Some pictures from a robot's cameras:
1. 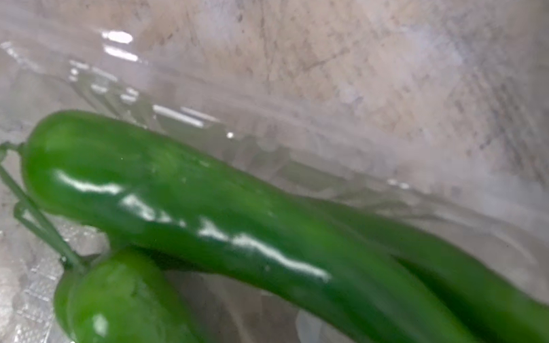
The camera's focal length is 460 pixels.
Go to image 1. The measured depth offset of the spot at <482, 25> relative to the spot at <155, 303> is 54 mm.
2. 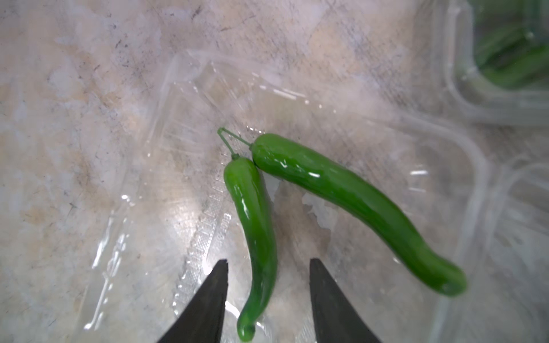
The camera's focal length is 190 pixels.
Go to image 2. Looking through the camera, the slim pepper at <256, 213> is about 94 mm away.
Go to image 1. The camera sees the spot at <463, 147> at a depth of 140 mm.
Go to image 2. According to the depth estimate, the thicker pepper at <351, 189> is 86 mm from the camera.
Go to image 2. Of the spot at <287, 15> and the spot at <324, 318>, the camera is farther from the spot at <287, 15>.
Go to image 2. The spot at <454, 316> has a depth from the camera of 114 mm.
